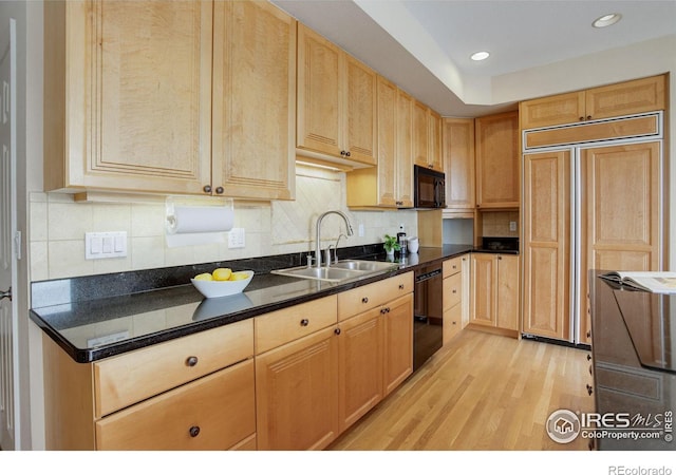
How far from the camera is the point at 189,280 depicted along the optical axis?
5.42ft

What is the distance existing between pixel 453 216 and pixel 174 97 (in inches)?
122

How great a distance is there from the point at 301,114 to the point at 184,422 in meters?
1.49

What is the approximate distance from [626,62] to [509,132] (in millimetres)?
991

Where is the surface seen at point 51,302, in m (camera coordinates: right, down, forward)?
(-1.06, 0.24, 1.25)

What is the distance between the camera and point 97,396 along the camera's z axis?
0.87 m

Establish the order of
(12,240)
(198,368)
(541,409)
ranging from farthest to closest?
(541,409) → (12,240) → (198,368)

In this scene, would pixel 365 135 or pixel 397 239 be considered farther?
pixel 397 239

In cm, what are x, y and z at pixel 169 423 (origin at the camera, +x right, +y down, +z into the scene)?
(-50, 55, 101)

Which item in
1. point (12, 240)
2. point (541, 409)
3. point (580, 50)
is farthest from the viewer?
point (580, 50)

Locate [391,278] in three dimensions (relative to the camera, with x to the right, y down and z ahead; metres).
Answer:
(0.33, 0.25, 2.10)

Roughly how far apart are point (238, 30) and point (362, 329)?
5.14 ft

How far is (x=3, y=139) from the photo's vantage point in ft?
5.03

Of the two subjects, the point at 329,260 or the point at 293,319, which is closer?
the point at 293,319

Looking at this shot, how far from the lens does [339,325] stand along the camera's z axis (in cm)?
167

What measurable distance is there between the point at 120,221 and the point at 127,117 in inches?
19.0

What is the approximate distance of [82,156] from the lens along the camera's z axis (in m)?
1.07

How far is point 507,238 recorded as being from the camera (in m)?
3.72

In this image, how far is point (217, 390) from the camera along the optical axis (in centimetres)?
112

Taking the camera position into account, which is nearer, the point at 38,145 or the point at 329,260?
the point at 38,145

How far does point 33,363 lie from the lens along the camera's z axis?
124 centimetres

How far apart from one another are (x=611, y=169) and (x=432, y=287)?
176 centimetres

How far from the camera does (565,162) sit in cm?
293
